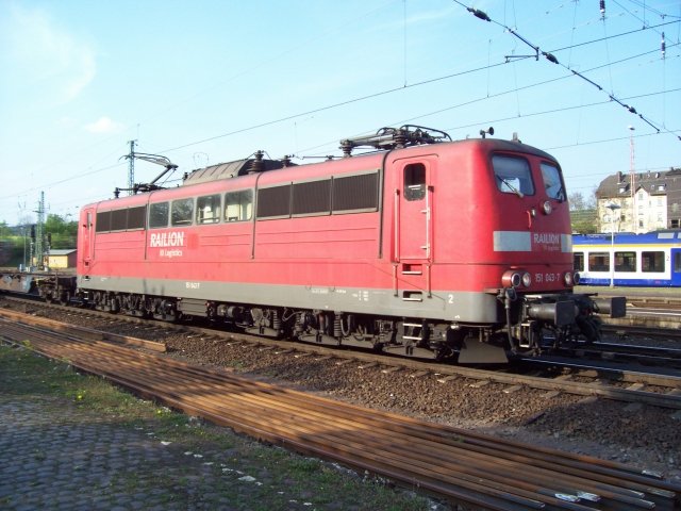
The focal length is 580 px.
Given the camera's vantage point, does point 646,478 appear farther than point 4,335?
No

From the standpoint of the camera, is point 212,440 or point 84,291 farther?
point 84,291

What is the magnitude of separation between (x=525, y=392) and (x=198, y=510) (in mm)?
5298

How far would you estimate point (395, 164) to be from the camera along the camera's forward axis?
372 inches

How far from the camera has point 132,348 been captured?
12.4 metres

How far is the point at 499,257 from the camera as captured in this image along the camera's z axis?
8328 millimetres

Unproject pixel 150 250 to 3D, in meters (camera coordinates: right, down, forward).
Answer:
(-5.19, -0.13, 15.90)

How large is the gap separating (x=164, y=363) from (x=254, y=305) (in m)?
2.75

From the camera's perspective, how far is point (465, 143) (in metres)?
8.69

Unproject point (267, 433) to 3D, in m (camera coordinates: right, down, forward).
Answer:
(-0.75, 1.83, 5.95)

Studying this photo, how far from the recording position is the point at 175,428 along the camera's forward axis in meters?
6.35

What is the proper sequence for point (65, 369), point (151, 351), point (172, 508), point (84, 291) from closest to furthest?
point (172, 508), point (65, 369), point (151, 351), point (84, 291)

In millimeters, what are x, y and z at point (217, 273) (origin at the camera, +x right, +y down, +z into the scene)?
(-2796, 399, 13227)

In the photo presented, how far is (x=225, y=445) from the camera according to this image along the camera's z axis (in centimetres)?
571

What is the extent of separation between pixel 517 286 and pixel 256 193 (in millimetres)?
6038

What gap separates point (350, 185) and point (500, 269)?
312 centimetres

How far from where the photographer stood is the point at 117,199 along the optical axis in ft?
59.6

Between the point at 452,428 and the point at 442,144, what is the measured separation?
4.60 meters

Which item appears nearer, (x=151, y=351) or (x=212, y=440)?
(x=212, y=440)

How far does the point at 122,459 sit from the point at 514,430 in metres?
4.24

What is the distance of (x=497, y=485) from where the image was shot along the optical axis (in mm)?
4508

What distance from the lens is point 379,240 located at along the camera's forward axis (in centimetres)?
956

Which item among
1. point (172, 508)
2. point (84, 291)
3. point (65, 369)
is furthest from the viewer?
point (84, 291)
